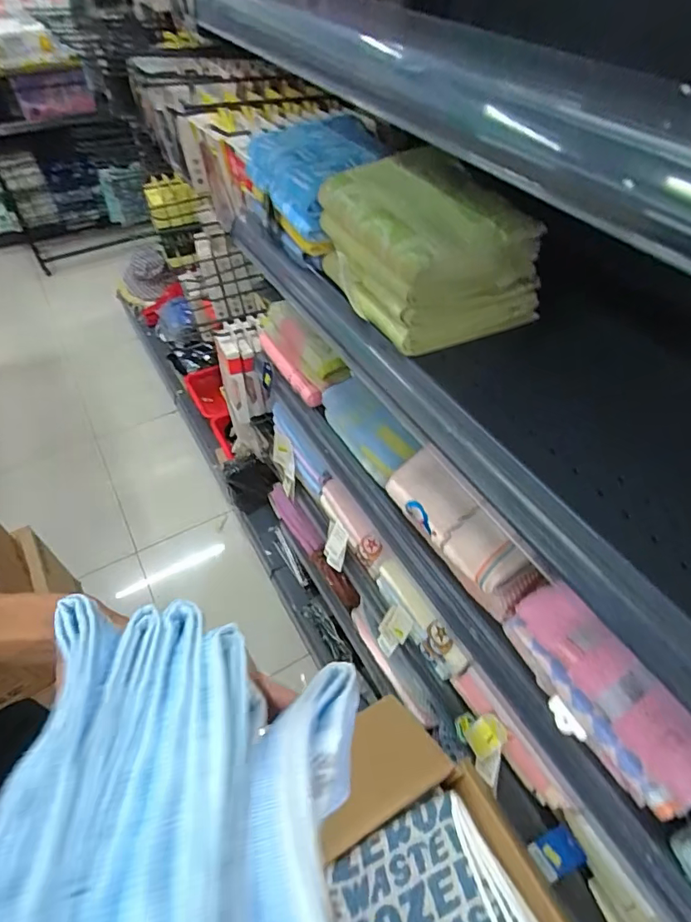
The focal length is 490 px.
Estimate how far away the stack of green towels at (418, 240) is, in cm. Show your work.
Edges: (321, 228), (544, 228)
Actual size: about 23.6 cm
Apparent size = 544 - 321 = 223 px
Distance = focal length * actual size / apparent size = 490 * 23.6 / 223 = 51.9 cm
